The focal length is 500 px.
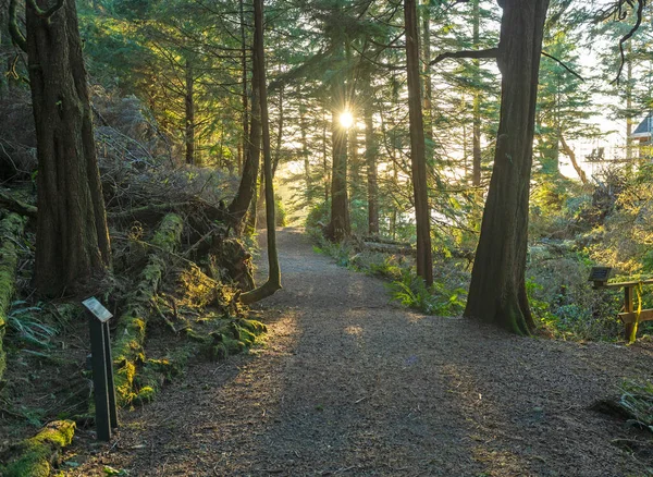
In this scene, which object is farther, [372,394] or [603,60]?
[603,60]

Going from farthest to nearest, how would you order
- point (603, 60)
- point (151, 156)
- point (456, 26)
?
point (603, 60) > point (456, 26) > point (151, 156)

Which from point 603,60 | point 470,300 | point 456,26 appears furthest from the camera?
point 603,60

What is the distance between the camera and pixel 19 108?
8.85 metres

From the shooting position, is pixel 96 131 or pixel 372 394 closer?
pixel 372 394

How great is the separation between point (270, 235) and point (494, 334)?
4.06 metres

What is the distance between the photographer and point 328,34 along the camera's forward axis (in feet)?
35.1

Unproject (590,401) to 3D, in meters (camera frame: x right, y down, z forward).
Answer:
(2.49, 1.53, 4.68)

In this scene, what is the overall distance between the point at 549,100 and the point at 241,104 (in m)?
20.7

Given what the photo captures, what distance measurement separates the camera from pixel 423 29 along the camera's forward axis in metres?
18.4

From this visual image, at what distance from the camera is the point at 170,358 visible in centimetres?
528

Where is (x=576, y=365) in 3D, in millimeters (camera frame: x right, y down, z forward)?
(2966, 1506, 5891)

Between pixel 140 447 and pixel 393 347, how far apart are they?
3662mm

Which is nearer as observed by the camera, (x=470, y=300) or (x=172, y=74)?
(x=470, y=300)

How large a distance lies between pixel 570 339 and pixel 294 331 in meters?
5.32

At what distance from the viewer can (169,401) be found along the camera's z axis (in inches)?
177

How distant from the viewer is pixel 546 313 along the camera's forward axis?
11.1 m

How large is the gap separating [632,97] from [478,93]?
1548cm

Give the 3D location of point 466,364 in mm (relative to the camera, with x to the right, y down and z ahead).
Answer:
(1642, 1476, 5824)

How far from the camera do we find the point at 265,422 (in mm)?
4059

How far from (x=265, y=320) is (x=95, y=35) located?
15.3 meters

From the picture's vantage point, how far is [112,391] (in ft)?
12.2

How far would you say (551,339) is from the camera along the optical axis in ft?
24.7
